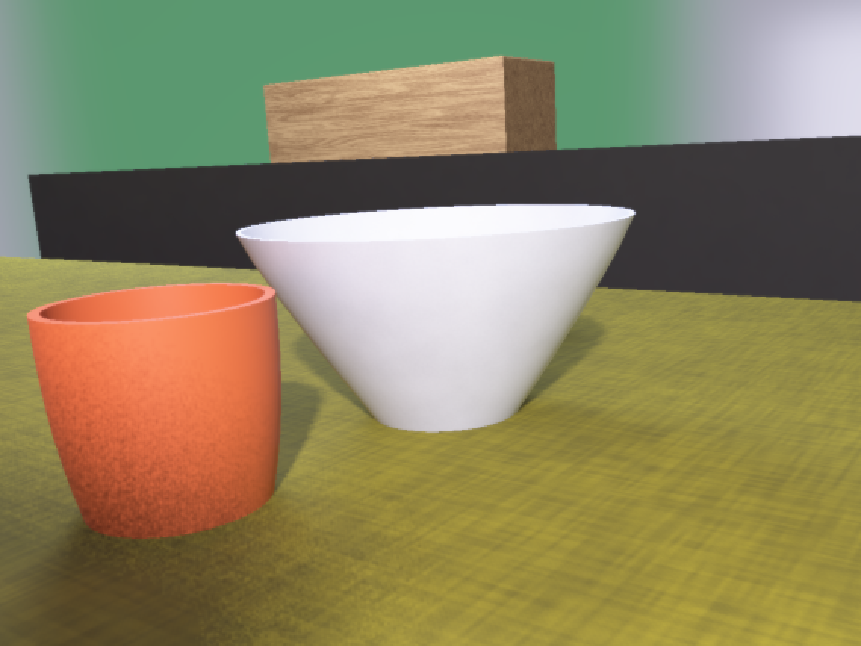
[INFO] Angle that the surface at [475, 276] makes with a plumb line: 29°
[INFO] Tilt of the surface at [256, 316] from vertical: 0°
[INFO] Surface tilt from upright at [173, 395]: 3°
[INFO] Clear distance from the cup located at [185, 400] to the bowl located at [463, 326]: 14 mm
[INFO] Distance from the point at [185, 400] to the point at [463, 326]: 102 mm
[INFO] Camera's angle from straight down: 79°
